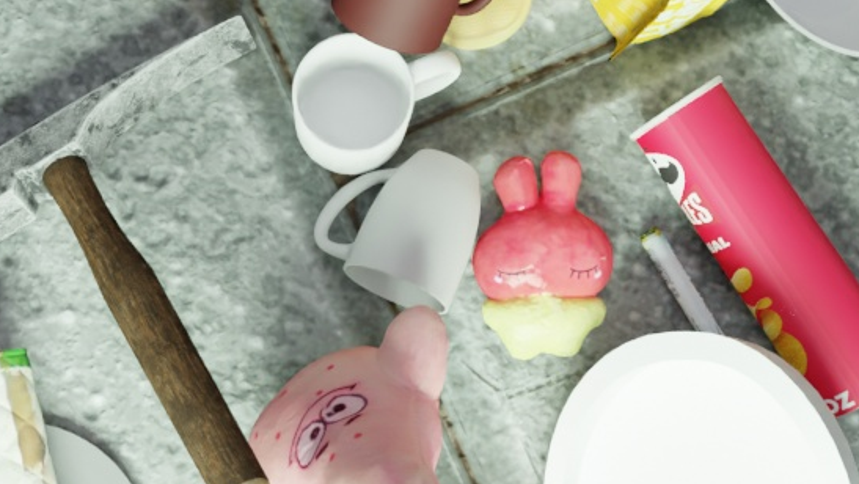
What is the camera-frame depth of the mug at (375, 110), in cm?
91.2
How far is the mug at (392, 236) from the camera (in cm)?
92.3
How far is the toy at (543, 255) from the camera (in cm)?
92.9
